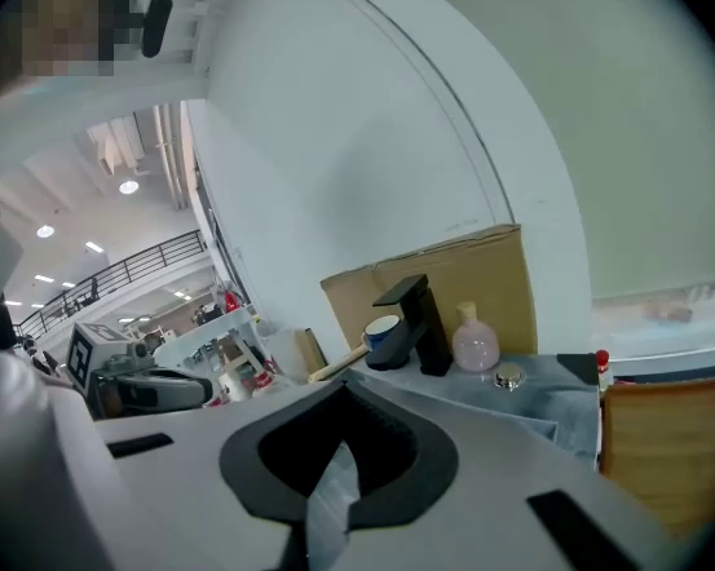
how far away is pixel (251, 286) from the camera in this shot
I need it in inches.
72.5
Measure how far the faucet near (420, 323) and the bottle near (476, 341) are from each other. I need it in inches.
4.1
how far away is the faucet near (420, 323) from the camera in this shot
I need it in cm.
28.0
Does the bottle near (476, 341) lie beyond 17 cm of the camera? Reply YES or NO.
YES.
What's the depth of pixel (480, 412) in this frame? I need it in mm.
212
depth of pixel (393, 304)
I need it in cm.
24.8
